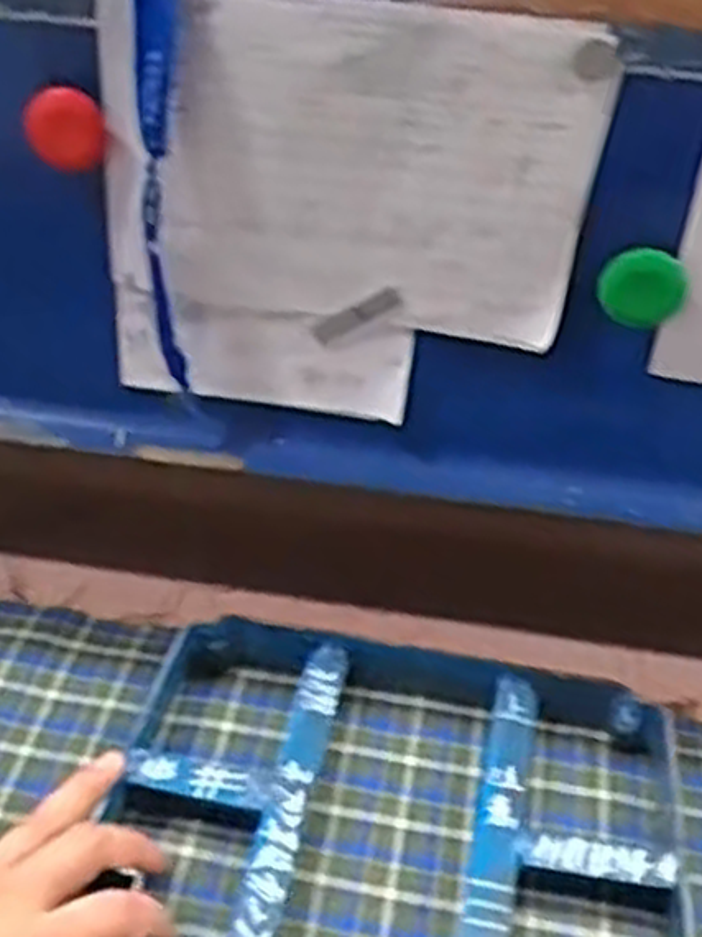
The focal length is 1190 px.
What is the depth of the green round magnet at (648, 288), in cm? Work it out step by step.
Opposite edges: (595, 288), (688, 288)
Actual size ≈ 4.3 cm
Size in pixels = 688 - 595 = 93 px
Depth = focal length · actual size / size in pixels = 1190 · 4.3 / 93 = 55.0 cm
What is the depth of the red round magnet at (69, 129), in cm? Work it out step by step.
Opposite edges: (64, 85), (64, 172)
Actual size ≈ 4.1 cm
Size in pixels = 172 - 85 = 87 px
Depth = focal length · actual size / size in pixels = 1190 · 4.1 / 87 = 56.1 cm
